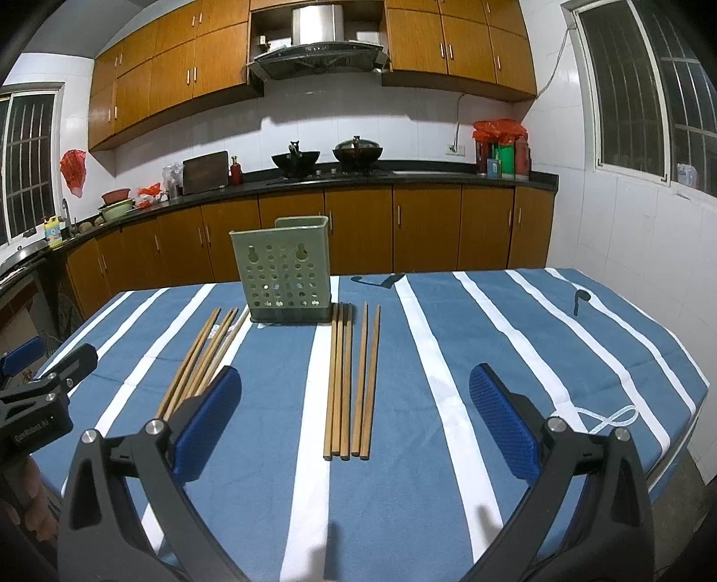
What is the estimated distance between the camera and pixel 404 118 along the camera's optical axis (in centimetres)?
174.7

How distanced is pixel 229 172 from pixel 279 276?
191.3 cm

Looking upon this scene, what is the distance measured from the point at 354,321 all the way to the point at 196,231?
1526mm

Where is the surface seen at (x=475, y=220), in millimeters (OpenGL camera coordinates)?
(727, 436, -1542)

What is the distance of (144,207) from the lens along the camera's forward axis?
1659 millimetres

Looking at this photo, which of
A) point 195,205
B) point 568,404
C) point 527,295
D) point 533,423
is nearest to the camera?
point 533,423

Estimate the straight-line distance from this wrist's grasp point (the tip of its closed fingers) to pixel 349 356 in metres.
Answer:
0.20

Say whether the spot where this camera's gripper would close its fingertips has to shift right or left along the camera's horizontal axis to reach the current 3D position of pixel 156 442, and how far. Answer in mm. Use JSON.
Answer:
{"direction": "left", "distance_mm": 59}

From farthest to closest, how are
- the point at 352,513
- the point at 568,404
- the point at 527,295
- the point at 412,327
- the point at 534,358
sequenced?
the point at 527,295, the point at 412,327, the point at 534,358, the point at 568,404, the point at 352,513

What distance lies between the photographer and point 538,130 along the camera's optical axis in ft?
4.76

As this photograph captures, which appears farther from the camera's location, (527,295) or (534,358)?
(527,295)

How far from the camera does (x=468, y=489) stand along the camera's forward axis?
0.16m

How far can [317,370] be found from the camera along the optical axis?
12.16 inches

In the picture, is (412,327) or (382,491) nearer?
(382,491)

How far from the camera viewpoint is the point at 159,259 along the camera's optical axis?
1.54 meters

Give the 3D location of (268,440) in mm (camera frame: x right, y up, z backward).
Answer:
(-82, -137, -219)

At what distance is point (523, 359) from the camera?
29.6 cm

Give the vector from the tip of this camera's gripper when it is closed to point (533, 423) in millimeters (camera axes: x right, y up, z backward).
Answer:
(54, -5, 63)

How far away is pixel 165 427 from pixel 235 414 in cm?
21.2

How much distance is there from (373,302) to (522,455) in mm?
392

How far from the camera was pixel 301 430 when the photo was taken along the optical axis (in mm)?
232

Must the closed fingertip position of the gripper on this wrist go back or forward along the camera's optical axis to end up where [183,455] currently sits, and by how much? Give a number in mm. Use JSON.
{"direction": "back", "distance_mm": 71}

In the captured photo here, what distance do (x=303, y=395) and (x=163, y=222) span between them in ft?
5.77

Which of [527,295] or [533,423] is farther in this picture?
[527,295]

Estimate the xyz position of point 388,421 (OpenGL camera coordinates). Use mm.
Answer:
(30, -122, -240)

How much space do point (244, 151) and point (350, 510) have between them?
7.288ft

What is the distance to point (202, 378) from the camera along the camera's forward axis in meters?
0.29
